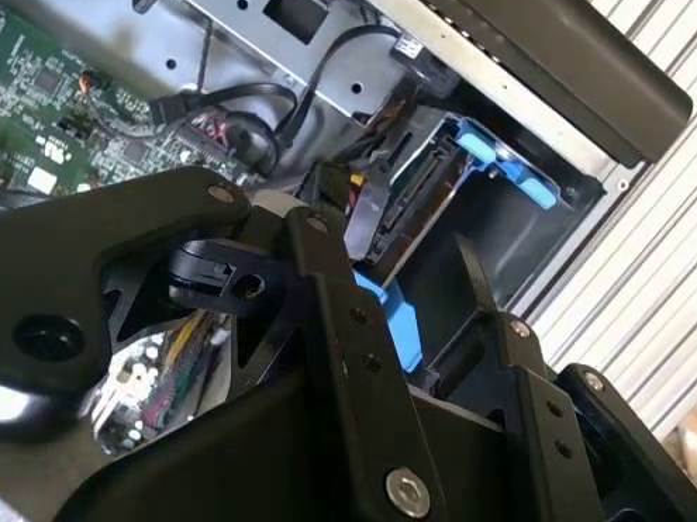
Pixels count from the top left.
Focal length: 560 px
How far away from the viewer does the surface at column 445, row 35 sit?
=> 186 millimetres
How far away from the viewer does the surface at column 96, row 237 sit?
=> 81 millimetres
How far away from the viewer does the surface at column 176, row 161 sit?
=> 336 millimetres
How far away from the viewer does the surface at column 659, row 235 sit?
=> 401 millimetres
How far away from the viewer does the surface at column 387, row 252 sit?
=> 230 millimetres
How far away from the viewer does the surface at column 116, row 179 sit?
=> 337 millimetres
